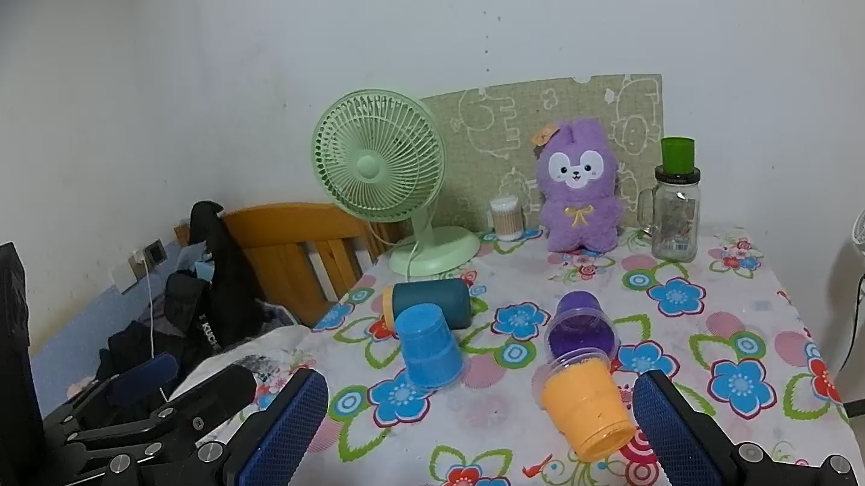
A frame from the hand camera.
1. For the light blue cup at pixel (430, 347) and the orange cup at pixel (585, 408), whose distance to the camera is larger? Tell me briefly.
Farther: the light blue cup
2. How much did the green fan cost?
Can't tell from the photo.
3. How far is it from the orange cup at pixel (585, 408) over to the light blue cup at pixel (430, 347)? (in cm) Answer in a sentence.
They're about 17.3 cm apart.
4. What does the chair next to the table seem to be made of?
Wood.
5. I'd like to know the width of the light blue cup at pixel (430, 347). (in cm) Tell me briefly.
Just about 6.1 cm.
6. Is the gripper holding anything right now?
No, the gripper's jaws are open and aren't holding anything.
